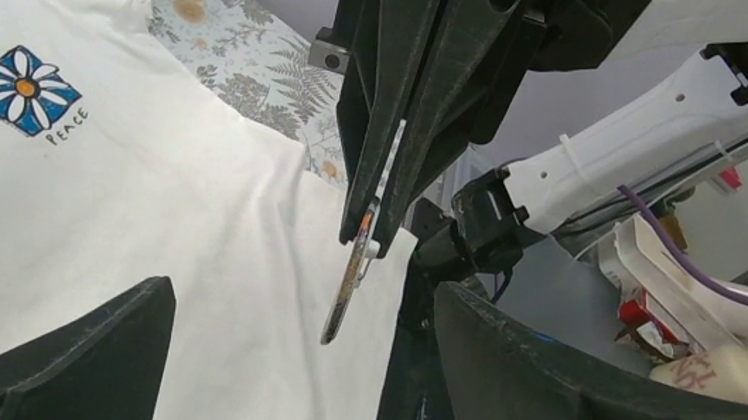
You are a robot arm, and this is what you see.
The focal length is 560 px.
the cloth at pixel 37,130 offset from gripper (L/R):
221 millimetres to the left
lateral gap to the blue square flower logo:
240 millimetres to the left
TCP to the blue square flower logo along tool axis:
301 millimetres
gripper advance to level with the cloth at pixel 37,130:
265 millimetres
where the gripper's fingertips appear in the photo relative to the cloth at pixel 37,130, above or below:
below
